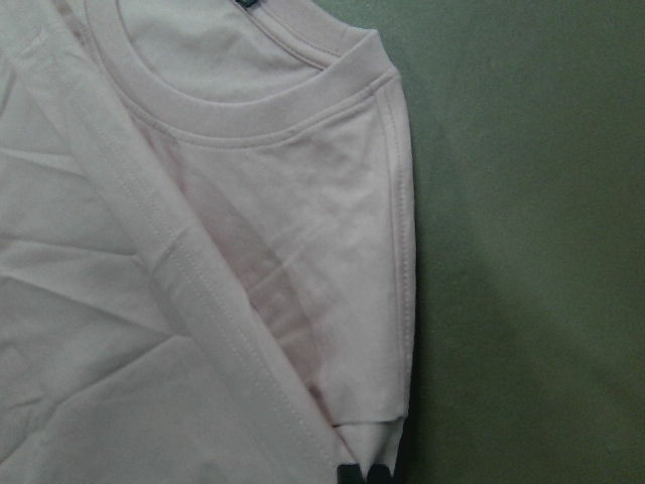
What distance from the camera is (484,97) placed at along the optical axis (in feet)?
0.63

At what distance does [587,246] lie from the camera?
7.03 inches

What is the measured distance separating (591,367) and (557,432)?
0.088 feet

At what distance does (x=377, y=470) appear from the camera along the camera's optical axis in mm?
159

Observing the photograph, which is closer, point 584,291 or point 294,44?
point 584,291

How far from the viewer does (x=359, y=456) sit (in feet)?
0.54

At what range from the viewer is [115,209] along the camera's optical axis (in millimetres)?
212

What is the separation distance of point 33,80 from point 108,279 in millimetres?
108

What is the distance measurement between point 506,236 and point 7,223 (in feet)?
0.74

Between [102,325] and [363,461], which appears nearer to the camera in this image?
[363,461]

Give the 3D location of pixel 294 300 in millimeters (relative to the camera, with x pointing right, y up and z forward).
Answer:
(-12, -26, 197)

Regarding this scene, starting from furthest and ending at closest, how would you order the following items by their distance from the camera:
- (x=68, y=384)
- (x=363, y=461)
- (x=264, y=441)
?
(x=68, y=384) → (x=264, y=441) → (x=363, y=461)

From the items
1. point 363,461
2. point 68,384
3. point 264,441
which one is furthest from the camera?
point 68,384

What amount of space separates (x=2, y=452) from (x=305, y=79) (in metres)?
0.21

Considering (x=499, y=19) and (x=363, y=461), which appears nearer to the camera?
(x=363, y=461)

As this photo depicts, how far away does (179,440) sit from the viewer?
7.69 inches

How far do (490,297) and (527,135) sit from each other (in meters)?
0.07

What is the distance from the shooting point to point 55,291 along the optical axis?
214 mm

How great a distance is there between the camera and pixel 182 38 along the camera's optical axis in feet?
0.72

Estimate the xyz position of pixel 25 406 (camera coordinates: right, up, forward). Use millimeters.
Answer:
(-134, -75, 208)

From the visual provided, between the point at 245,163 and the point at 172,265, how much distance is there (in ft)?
0.18

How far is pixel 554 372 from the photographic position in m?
0.17

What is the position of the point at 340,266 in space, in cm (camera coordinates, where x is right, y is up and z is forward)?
(0.7, -1.1, 19.3)
